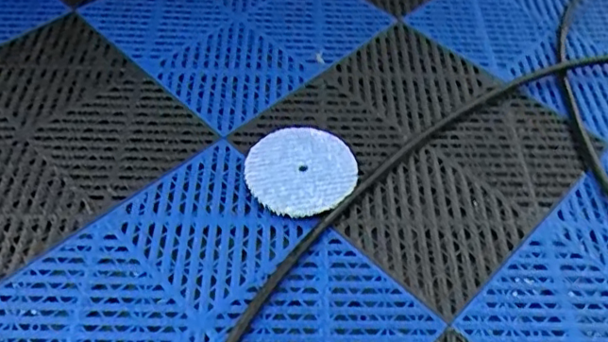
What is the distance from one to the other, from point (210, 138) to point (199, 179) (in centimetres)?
7.4

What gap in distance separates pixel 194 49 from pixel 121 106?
16.1 centimetres

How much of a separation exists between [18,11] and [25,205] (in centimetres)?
42.5

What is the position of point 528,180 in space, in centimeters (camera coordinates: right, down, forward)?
(31.0, 1.4, 81.0)

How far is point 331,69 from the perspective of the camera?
0.934 metres

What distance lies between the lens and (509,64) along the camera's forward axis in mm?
959

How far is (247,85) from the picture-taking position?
3.034ft

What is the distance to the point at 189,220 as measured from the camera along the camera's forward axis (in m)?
0.751

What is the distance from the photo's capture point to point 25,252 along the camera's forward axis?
71.5cm

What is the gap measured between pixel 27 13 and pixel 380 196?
28.28 inches

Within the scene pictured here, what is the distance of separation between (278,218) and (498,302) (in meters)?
0.283

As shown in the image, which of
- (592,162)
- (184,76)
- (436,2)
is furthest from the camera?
(436,2)

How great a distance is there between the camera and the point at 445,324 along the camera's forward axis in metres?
0.667

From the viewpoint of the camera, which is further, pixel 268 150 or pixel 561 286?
pixel 268 150

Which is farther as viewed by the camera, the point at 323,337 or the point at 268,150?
the point at 268,150

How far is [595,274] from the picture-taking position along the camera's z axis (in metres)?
0.721

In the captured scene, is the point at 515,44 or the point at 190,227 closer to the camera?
the point at 190,227

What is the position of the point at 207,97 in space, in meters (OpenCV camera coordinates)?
(-0.148, -0.112, 0.895)

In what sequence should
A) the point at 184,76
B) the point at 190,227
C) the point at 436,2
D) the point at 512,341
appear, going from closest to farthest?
the point at 512,341, the point at 190,227, the point at 184,76, the point at 436,2

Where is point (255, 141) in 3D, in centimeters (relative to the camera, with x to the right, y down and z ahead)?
(-6.8, -4.2, 82.0)

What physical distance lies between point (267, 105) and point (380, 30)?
0.880ft

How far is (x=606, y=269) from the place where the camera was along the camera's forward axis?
72.6 centimetres

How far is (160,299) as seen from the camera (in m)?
0.684
